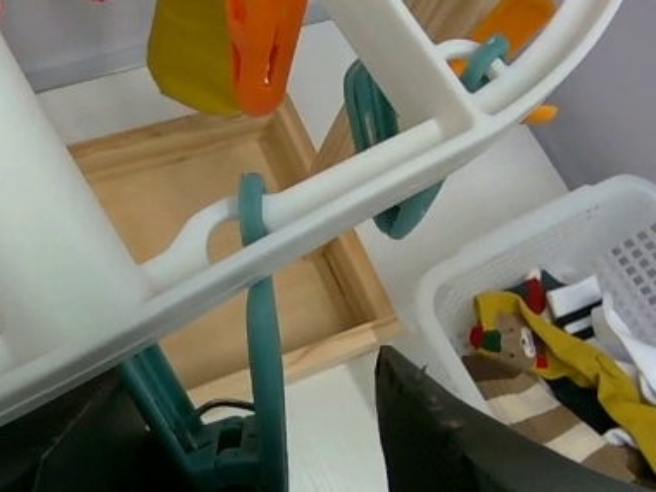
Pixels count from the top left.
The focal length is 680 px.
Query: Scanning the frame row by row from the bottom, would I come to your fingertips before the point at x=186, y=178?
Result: Yes.
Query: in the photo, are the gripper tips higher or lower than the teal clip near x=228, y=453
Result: In the photo, the gripper tips appear higher than the teal clip near x=228, y=453.
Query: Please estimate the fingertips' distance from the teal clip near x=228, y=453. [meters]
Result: About 0.025 meters from the teal clip near x=228, y=453.
